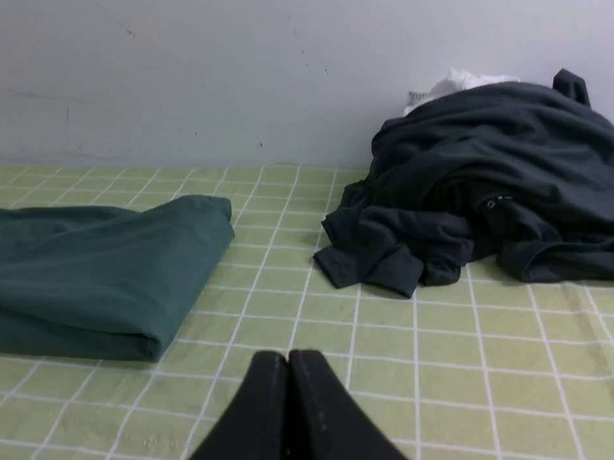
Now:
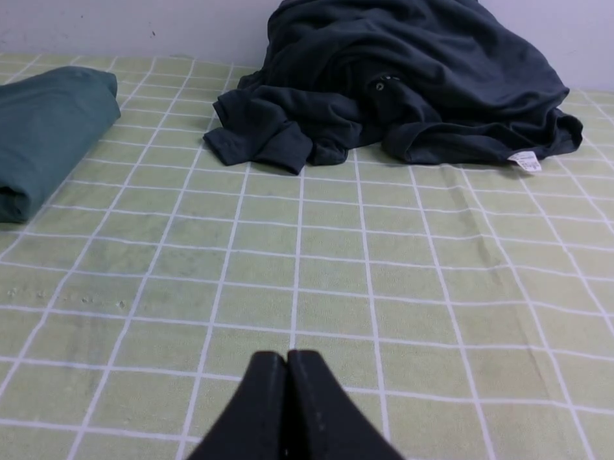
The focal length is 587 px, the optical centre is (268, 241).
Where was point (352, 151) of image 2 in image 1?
[465, 268]
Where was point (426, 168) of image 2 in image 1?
[547, 286]
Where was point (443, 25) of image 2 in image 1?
[554, 135]
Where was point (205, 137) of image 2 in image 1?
[315, 257]
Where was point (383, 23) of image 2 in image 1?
[491, 142]
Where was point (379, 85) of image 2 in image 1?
[490, 203]
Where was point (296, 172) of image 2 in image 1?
[408, 295]
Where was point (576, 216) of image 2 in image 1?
out of view
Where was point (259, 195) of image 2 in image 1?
[372, 324]
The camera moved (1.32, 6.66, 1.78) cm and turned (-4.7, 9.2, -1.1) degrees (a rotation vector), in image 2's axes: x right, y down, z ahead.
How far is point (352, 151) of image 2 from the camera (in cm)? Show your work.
In image 1: (465, 268)
Lens distortion: small
Corrected for the turn = (465, 268) rotated by (4.7, -9.2, 1.1) degrees = (364, 222)
Shift in y = 222 − 151 = 71 px
Pixels from centre = 222 − 241 = -19 px
Depth = (focal length × move down − pixels from centre × move ahead) ÷ shift = (587 × 6.66 − (-19) × 1.78) ÷ 71 = (3909.42 − (-33.82)) ÷ 71 = 3943.24 ÷ 71 = 55.5 cm
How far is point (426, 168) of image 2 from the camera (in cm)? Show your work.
In image 1: (547, 286)
Lens distortion: small
Corrected for the turn = (547, 286) rotated by (4.7, -9.2, 1.1) degrees = (438, 241)
Shift in y = 241 − 168 = 73 px
Pixels from centre = 241 − 241 = 0 px
Depth = (focal length × move down − pixels from centre × move ahead) ÷ shift = (587 × 6.66 − 0 × 1.78) ÷ 73 = (3909.42 − 0) ÷ 73 = 3909.42 ÷ 73 = 53.6 cm
